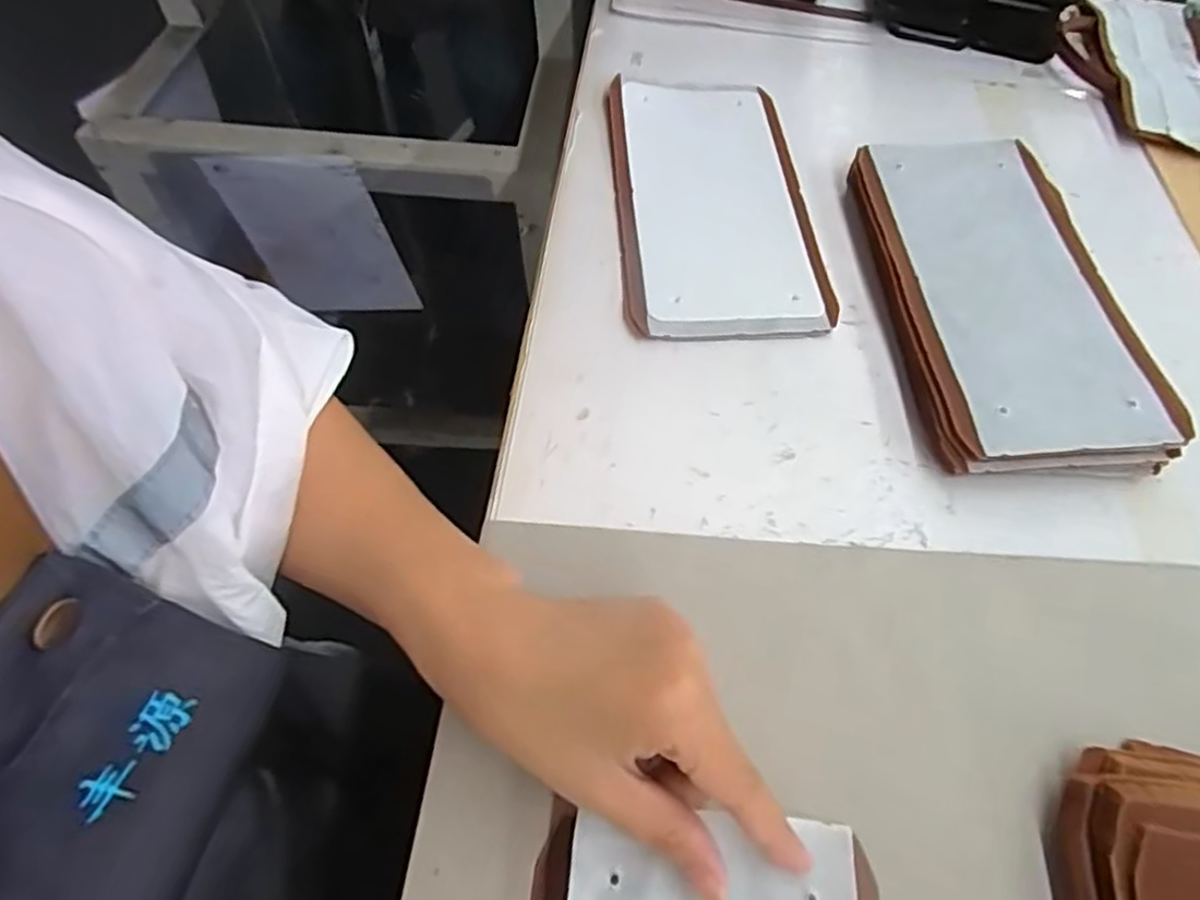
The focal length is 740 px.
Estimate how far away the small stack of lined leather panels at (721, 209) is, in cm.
51.1
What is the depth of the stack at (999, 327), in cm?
46.8
